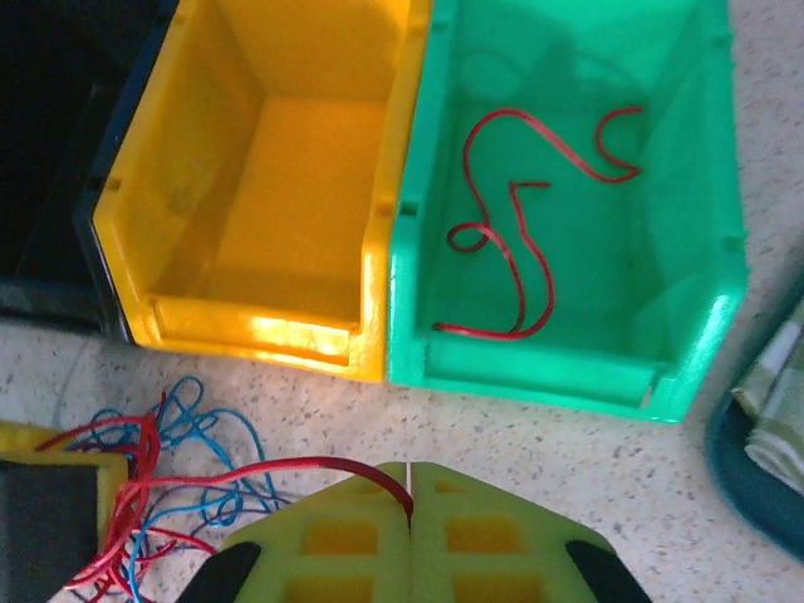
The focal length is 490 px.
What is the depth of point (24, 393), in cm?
26.1
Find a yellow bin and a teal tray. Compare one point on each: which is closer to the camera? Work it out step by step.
Yellow bin: pixel (246, 206), depth ≈ 27.8 cm
Teal tray: pixel (646, 251), depth ≈ 22.6 cm
Comparison: 22.6 < 27.8
Closer: teal tray
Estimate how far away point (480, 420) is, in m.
0.232
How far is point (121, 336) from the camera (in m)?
0.228
